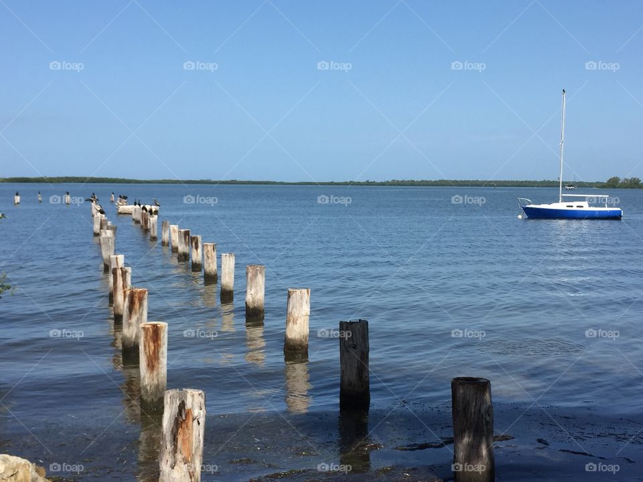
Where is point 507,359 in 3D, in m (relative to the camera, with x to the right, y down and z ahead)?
(4.00, 2.56, 14.60)

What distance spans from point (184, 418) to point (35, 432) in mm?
4029

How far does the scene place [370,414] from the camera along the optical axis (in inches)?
423

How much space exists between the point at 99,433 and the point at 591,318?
14.6m

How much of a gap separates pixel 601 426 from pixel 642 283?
18.1 metres

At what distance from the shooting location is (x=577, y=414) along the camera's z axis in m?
10.8

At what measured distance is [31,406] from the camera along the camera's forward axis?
36.4 feet

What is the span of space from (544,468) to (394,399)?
348 cm

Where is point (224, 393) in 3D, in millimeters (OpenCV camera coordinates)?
(-1715, 2712, 12031)

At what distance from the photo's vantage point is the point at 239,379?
12938 millimetres

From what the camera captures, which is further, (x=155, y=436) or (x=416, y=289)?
(x=416, y=289)

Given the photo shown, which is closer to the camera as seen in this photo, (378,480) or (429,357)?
(378,480)

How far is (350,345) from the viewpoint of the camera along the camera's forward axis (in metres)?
10.5

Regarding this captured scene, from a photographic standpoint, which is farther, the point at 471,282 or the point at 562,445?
the point at 471,282

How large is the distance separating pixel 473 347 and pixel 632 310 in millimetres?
7461

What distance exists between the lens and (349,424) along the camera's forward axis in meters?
10.2

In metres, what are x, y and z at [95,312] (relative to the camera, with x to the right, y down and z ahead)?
(-6.47, 2.06, 19.42)

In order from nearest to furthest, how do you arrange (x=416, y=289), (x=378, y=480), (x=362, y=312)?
(x=378, y=480) → (x=362, y=312) → (x=416, y=289)

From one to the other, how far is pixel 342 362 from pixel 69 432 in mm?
4173

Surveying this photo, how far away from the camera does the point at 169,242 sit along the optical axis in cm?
3766

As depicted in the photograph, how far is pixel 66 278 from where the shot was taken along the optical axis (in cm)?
2603

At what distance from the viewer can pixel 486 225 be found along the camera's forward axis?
212 feet

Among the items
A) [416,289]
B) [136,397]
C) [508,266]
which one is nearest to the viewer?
[136,397]
